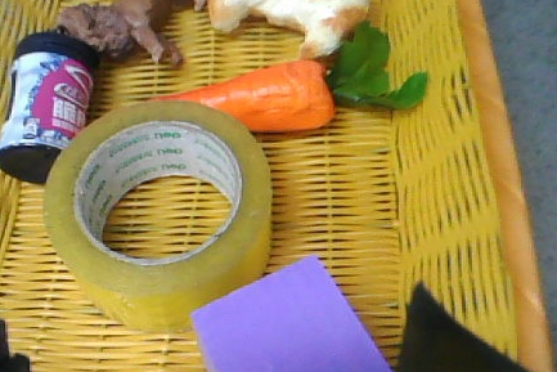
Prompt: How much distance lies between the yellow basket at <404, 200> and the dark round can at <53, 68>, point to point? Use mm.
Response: My estimate is 201 millimeters.

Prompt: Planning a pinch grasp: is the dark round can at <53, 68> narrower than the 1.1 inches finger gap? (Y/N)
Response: N.

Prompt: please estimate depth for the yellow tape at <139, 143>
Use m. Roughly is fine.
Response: It's 0.33 meters away.

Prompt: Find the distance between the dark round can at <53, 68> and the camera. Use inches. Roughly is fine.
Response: 14 inches.

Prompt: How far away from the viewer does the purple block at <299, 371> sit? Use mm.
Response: Approximately 233 millimeters.

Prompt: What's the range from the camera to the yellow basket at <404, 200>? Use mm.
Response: 335 millimeters, roughly.

